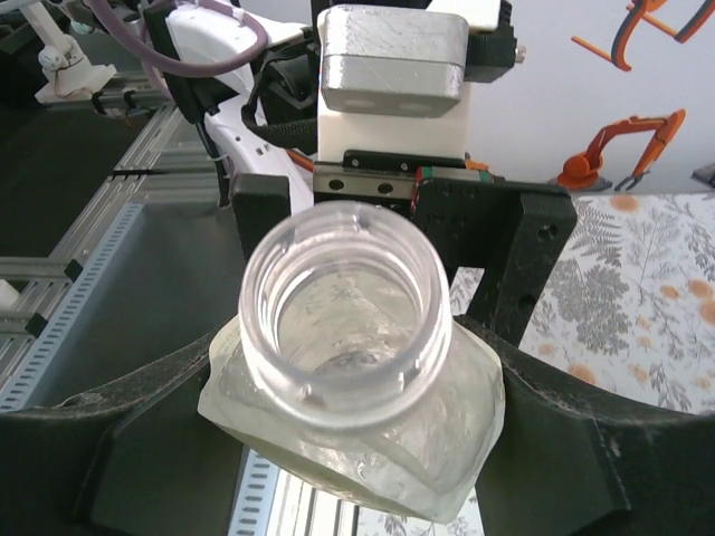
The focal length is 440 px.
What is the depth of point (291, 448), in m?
0.083
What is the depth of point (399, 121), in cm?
16.3
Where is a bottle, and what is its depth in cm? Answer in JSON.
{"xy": [353, 382], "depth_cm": 8.1}
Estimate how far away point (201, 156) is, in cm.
93.1
